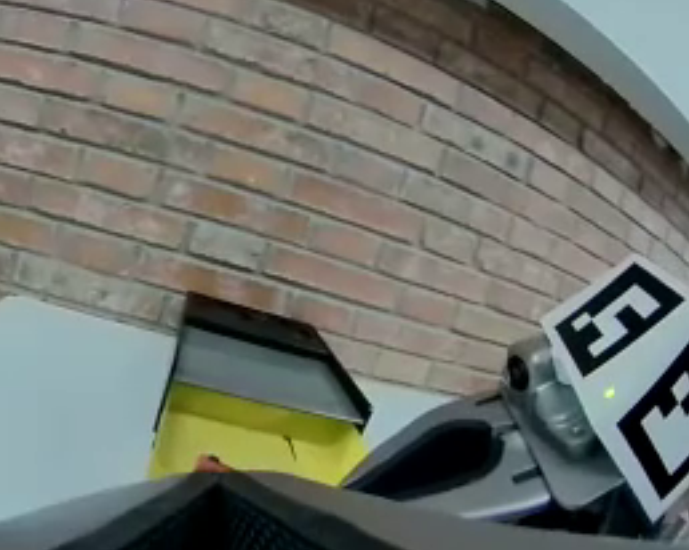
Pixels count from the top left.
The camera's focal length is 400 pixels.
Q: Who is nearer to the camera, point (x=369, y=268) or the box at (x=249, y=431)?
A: the box at (x=249, y=431)
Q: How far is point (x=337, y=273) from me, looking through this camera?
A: around 65.5 centimetres
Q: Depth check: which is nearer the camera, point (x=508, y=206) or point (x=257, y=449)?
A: point (x=257, y=449)
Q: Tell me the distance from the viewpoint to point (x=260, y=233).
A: around 59.5 centimetres
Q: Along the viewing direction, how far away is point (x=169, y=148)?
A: around 51.9 centimetres
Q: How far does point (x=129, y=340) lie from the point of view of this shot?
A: around 49.7 centimetres
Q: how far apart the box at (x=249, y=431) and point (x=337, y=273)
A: around 32.2 centimetres
